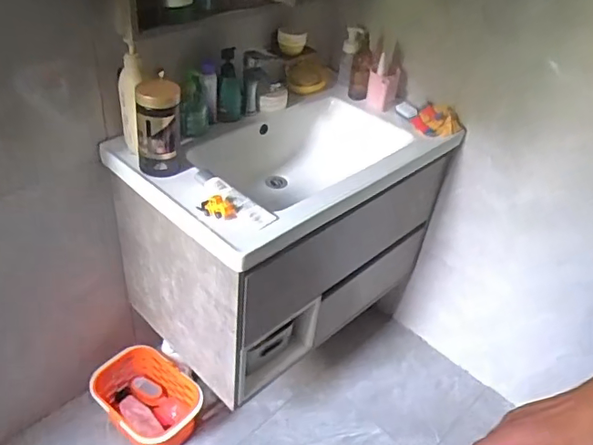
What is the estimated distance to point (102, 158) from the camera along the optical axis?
1.241 metres

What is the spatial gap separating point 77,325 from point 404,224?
0.973 meters

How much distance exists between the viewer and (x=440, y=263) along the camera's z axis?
168.3cm

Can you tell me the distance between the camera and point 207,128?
1.312 metres

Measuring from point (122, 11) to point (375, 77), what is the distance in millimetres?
737

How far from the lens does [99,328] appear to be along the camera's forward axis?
1523 millimetres

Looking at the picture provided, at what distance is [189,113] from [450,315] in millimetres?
1056

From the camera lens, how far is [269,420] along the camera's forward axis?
158.1 centimetres

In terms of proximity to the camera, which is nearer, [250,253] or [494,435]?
[494,435]

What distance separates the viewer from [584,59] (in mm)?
1169

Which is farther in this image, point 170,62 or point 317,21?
point 317,21

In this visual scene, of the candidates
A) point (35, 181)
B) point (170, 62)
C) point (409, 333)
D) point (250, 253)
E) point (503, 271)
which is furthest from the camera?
point (409, 333)

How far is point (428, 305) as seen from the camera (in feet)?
5.878

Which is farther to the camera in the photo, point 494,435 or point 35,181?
point 35,181

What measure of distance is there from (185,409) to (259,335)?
1.598ft

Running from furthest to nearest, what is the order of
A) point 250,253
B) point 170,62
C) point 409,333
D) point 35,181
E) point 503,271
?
point 409,333
point 503,271
point 35,181
point 170,62
point 250,253

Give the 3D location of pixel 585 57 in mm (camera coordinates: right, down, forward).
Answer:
(621, -355, 1171)

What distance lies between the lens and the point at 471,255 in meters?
1.603

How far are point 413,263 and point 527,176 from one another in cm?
49.7

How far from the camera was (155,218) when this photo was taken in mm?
1183

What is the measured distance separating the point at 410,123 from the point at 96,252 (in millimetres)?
925

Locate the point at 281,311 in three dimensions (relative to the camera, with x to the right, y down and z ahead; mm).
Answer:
(-37, 211, 1255)

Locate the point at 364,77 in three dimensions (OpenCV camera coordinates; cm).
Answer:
(19.3, -41.0, 151.1)
